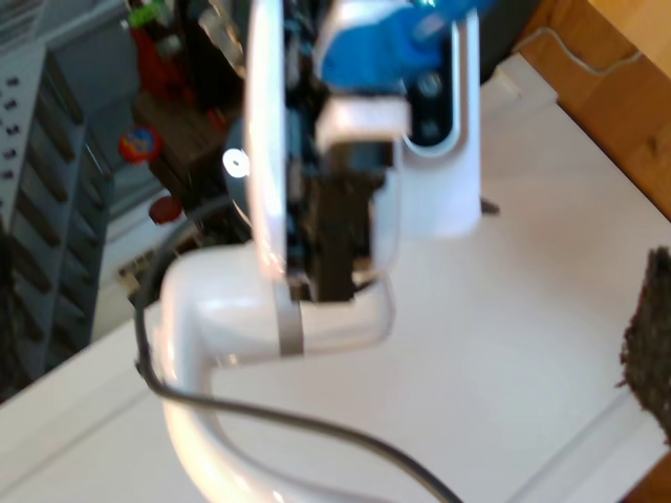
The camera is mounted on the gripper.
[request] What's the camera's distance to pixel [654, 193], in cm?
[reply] 196.0 cm.
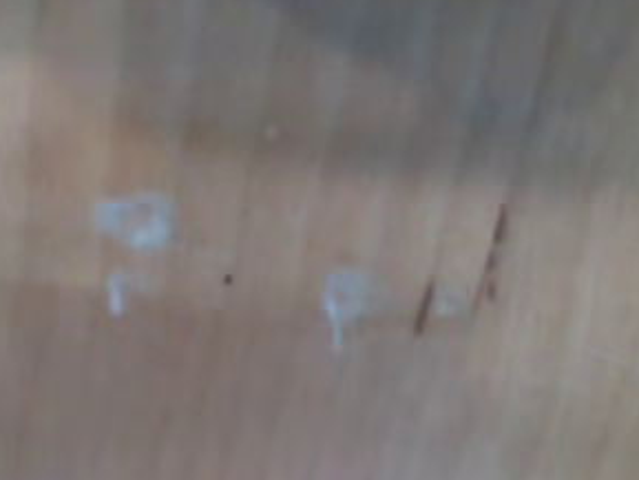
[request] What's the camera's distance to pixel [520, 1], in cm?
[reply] 10.7 cm.
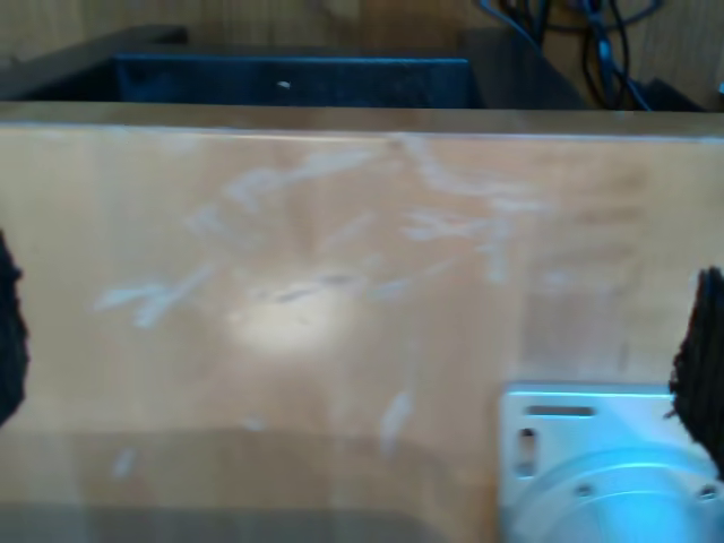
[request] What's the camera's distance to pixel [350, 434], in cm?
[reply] 33.2 cm.
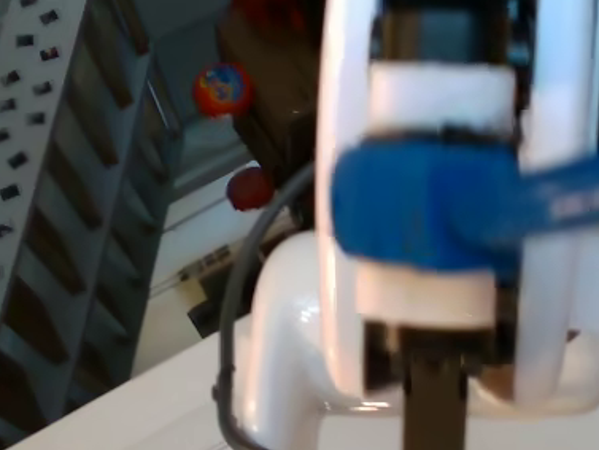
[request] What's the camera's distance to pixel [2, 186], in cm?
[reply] 302.5 cm.
